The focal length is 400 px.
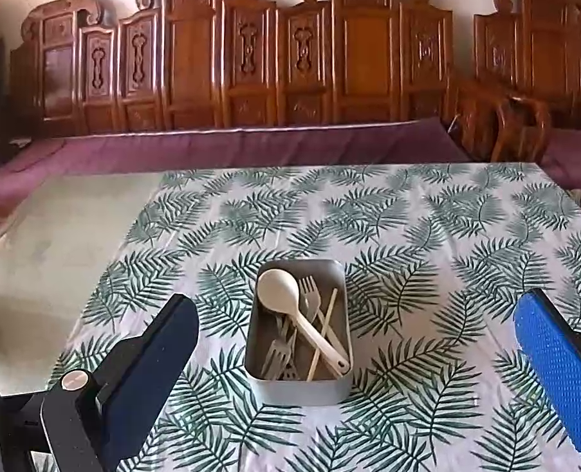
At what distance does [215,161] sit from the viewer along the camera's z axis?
125.9 centimetres

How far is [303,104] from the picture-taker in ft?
4.865

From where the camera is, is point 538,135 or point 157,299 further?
point 538,135

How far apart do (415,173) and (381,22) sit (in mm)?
816

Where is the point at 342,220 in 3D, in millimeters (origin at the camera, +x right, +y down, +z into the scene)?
(98, -28, 743)

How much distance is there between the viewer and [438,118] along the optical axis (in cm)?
144.9

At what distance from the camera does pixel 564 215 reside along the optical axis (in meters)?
0.687

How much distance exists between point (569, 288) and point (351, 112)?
1.137 metres

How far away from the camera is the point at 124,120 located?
5.152ft

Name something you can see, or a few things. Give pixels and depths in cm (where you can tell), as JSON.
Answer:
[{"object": "grey tray", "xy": [299, 388], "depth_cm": 40.9}, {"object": "leaf-print tablecloth", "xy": [455, 236], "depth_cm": 67.3}, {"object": "pale spoon", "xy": [280, 290], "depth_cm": 53.6}, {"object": "uncovered glass table", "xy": [56, 242]}]

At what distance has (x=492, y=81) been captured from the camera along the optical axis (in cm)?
135.9

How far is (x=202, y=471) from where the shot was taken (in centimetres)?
36.9

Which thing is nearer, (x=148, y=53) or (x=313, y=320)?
(x=313, y=320)

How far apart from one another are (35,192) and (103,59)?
86.3 centimetres

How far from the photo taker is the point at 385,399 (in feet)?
1.412

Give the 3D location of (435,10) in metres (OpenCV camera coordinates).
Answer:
(0.545, -0.879, 1.288)

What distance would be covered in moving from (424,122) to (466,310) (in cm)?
109.3

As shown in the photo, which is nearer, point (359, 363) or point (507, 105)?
point (359, 363)
